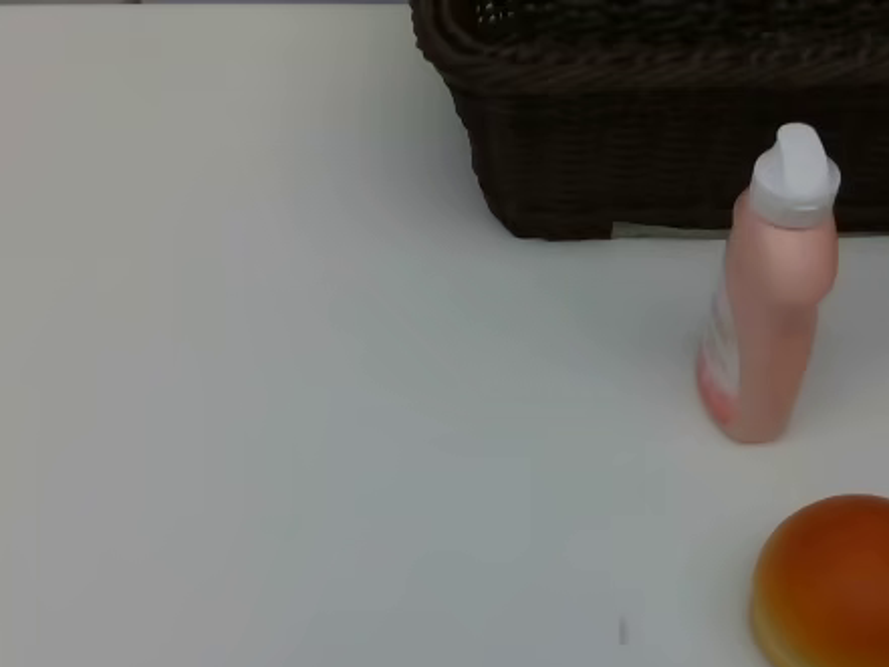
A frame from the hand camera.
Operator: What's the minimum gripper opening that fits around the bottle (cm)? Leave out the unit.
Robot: 3.6
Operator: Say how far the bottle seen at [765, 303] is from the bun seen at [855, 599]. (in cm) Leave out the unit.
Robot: 10.6
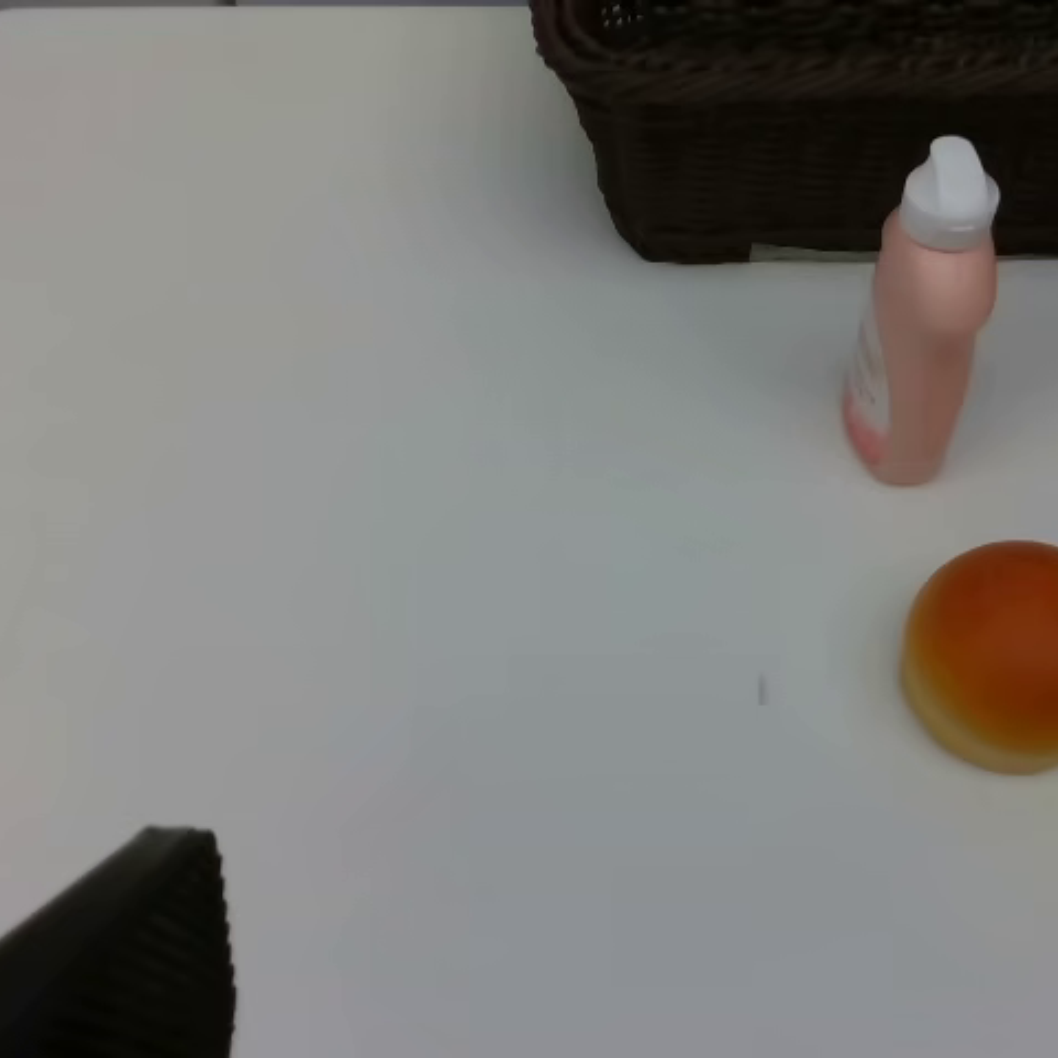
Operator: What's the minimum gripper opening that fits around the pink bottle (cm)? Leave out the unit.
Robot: 3.8
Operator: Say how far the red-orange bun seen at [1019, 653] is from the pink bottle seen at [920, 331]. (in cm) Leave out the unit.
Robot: 10.5
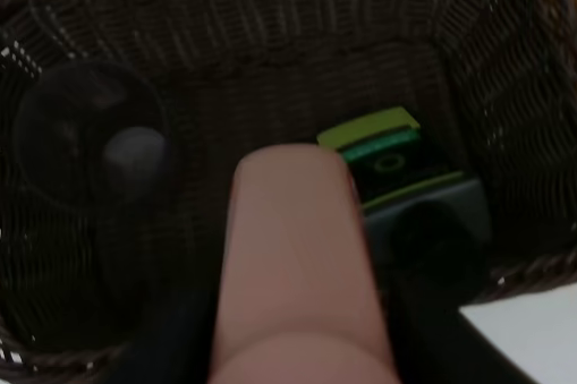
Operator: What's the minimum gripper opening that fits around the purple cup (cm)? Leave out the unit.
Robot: 9.2
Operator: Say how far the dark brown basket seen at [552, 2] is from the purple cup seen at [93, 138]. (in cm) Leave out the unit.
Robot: 28.2
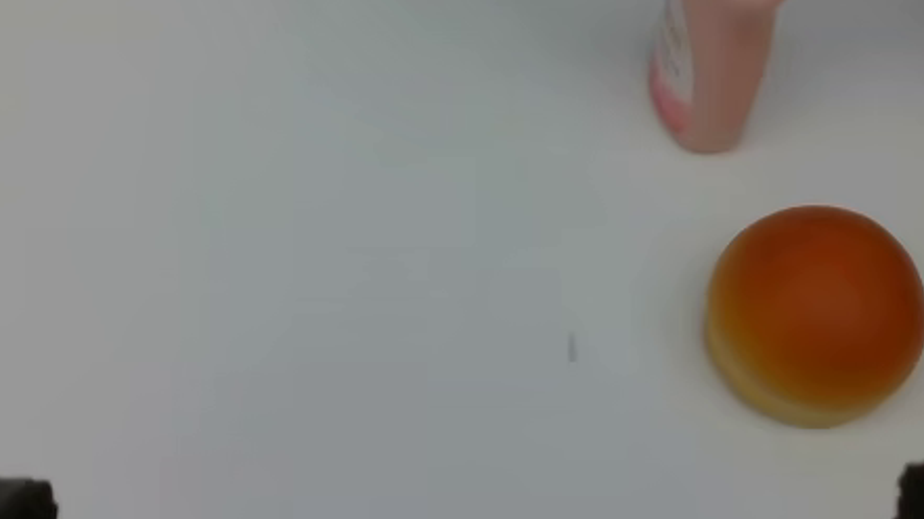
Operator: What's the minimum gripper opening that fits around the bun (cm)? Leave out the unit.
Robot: 6.7
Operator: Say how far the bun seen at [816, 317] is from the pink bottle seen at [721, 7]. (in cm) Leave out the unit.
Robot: 10.6
